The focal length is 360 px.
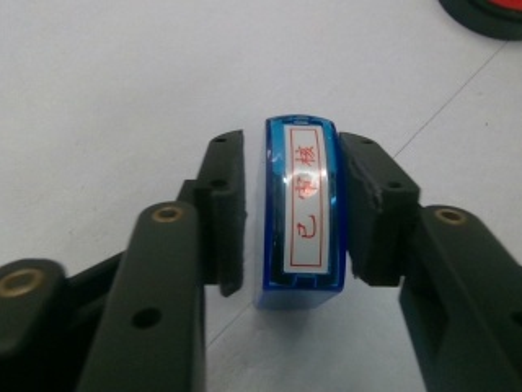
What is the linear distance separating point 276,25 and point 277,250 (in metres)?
0.131

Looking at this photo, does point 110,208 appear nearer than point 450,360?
No

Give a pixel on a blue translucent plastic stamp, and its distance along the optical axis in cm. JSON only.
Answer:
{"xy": [302, 210], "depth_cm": 9.0}

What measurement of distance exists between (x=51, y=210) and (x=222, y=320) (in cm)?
8.0

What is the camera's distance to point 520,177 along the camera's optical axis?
0.150 m

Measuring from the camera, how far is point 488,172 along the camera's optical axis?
150mm

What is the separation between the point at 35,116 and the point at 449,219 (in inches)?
6.50

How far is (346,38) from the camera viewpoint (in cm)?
17.5

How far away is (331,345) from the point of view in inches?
4.91

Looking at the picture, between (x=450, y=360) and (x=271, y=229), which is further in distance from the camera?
(x=271, y=229)

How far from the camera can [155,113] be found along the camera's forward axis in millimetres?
157

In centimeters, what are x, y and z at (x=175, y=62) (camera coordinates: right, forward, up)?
(-4.0, 16.7, 6.3)

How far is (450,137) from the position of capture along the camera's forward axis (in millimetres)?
156

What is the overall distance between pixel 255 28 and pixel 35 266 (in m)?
0.154

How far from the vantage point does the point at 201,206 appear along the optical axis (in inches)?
3.20

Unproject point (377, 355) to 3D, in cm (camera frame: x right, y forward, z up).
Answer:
(4.1, 12.4, -5.6)

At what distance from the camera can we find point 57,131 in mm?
153

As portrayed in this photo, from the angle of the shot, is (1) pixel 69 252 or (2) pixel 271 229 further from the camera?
(1) pixel 69 252
